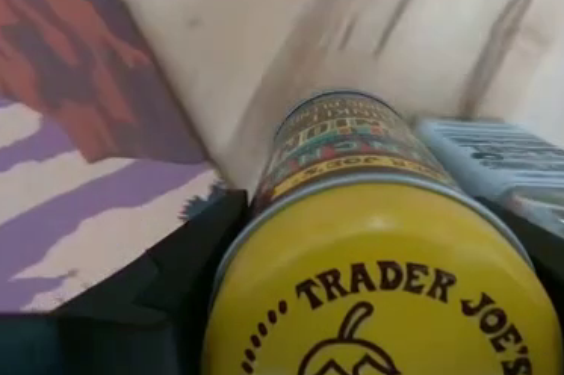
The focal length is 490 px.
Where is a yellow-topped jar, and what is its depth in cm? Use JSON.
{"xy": [378, 295], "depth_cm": 6.1}
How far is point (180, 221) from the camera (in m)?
0.184
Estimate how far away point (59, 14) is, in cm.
16.1
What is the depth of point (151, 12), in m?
0.169
